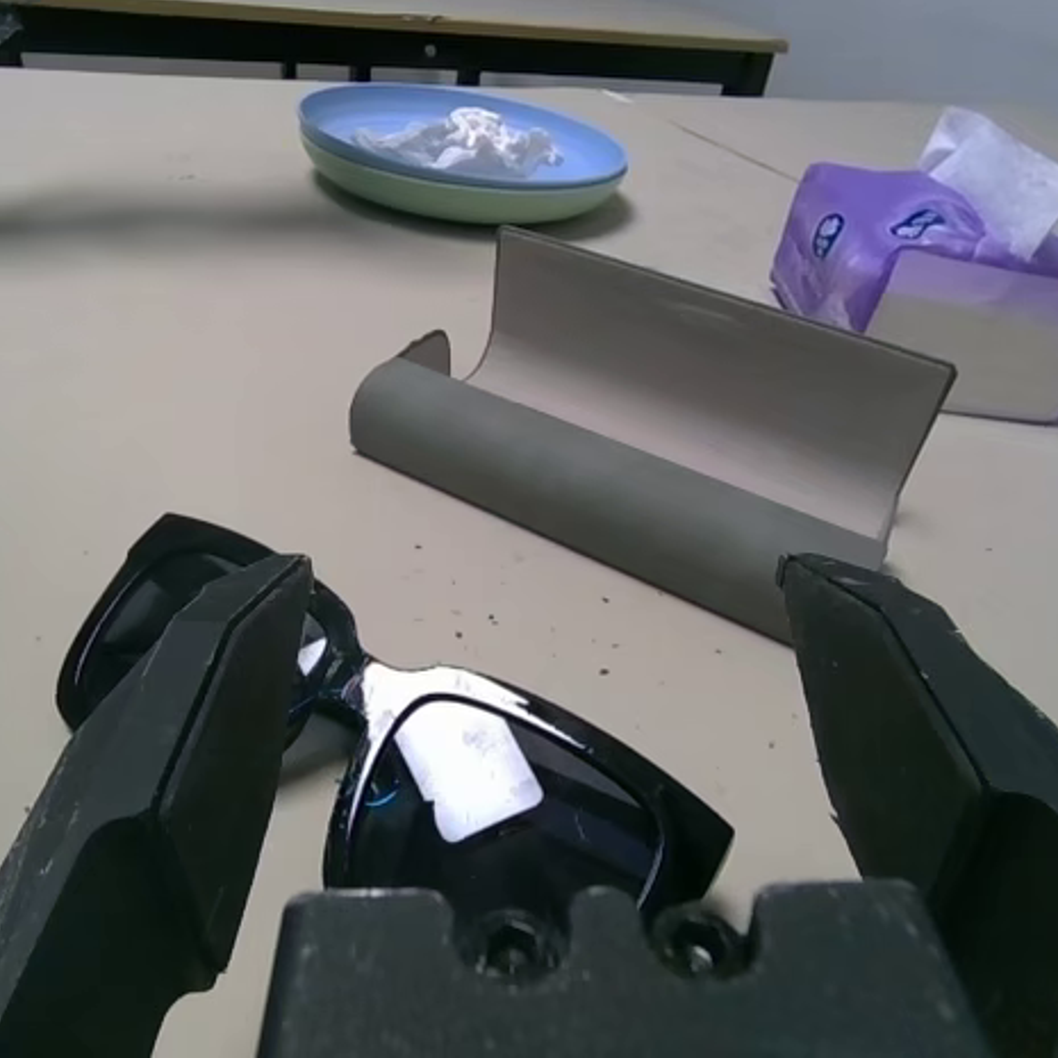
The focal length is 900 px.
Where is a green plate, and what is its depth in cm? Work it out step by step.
Location: (460, 194)
Endpoints: (319, 172), (595, 207)
Size in pixels = √((595 - 319)² + (207 - 172)²) = 278 px
True size ≈ 14.8 cm
Distance = focal length × true size / size in pixels = 900 × 14.8 / 278 = 47.9 cm
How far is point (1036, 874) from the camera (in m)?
0.075
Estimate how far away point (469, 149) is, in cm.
45.5
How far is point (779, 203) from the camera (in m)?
0.596
